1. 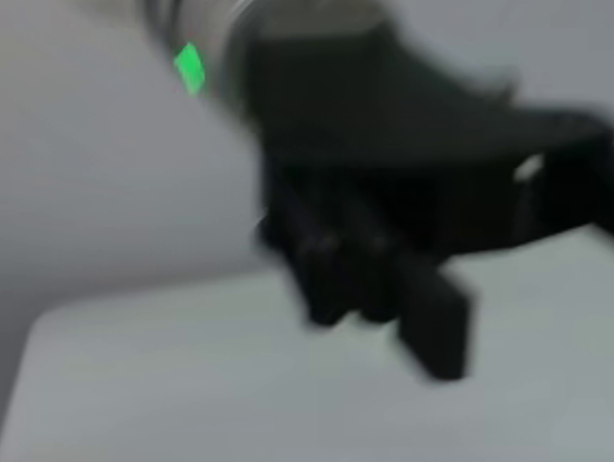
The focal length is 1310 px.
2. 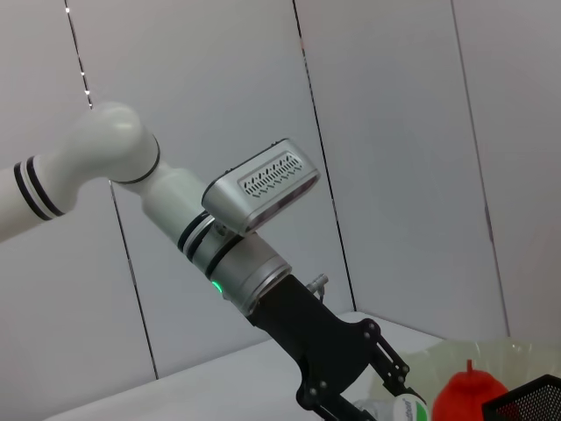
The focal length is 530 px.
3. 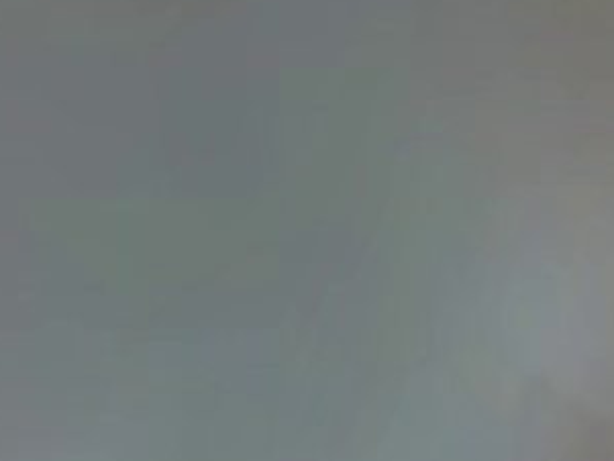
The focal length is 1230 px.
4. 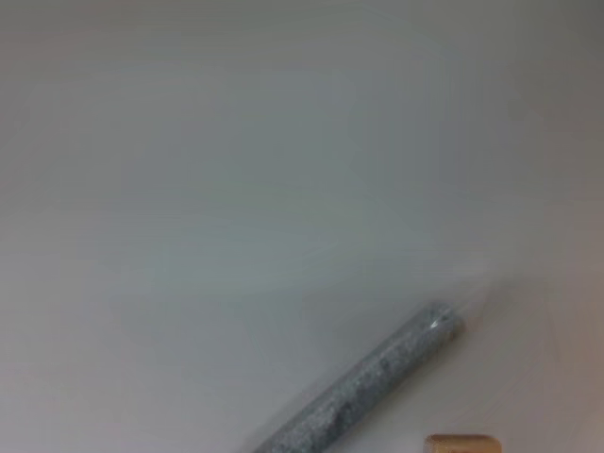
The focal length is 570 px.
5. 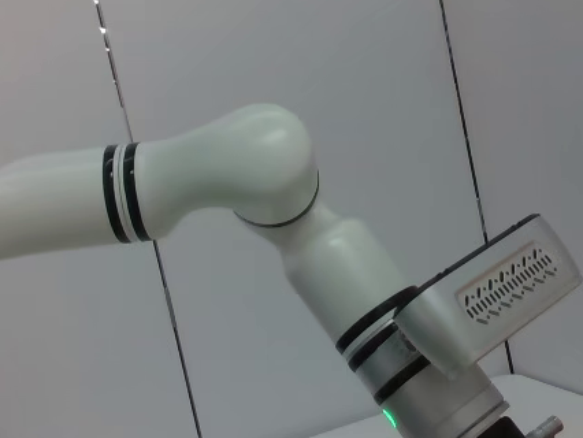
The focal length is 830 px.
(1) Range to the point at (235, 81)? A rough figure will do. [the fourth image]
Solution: 20 cm
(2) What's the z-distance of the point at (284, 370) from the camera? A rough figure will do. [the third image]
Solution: 25 cm
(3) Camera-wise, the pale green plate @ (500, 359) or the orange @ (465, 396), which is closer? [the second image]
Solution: the orange
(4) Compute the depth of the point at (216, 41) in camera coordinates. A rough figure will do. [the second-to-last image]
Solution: 20 cm
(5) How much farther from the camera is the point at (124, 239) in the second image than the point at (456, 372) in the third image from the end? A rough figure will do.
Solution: 65 cm
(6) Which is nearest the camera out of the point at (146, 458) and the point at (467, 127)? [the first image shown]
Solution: the point at (467, 127)
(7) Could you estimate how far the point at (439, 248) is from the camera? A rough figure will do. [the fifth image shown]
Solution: 101 cm
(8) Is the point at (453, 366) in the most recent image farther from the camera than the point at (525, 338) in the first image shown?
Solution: no
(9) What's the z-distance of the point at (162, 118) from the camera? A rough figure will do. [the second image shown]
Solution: 91 cm
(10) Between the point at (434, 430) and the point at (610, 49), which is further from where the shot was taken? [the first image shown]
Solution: the point at (610, 49)
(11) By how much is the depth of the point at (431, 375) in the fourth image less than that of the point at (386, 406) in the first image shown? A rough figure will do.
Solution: 44 cm
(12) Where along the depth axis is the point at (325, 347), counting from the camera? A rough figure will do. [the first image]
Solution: 70 cm
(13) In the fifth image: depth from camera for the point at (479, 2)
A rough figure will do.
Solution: 92 cm
